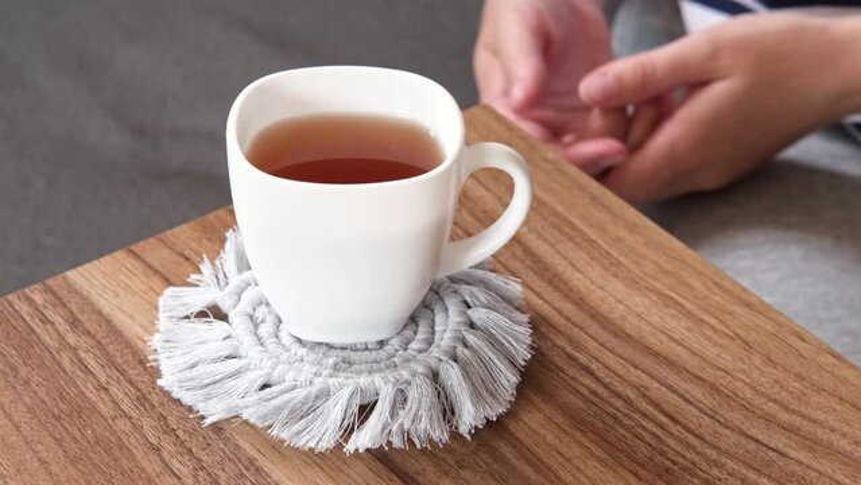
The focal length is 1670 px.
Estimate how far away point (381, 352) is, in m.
0.62
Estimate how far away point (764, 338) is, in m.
0.66
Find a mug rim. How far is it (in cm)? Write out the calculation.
Pixel: (348, 186)
Opposite edges: (227, 130), (464, 135)
Span in pixels = sqrt((464 - 227)^2 + (135 - 130)^2) = 237 px
Physical span: about 8.4 cm
Depth = focal length * physical span / span in pixels = 1670 * 8.4 / 237 = 59.2 cm
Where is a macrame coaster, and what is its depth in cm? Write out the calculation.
Pixel: (342, 377)
Opposite edges: (154, 353), (520, 369)
Span in pixels = sqrt((520 - 154)^2 + (369 - 353)^2) = 366 px
Physical span: about 13.6 cm
Depth = focal length * physical span / span in pixels = 1670 * 13.6 / 366 = 62.1 cm
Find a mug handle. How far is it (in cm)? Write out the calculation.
Pixel: (501, 224)
Opposite edges: (465, 268), (511, 148)
Span in pixels = sqrt((511 - 465)^2 + (268 - 148)^2) = 129 px
Physical span: about 4.8 cm
Depth = focal length * physical span / span in pixels = 1670 * 4.8 / 129 = 62.1 cm
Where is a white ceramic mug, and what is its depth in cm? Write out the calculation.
Pixel: (361, 222)
Opposite edges: (305, 338), (412, 74)
Span in pixels = sqrt((412 - 305)^2 + (338 - 74)^2) = 285 px
Physical span: about 10.2 cm
Depth = focal length * physical span / span in pixels = 1670 * 10.2 / 285 = 59.8 cm
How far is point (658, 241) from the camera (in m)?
0.71
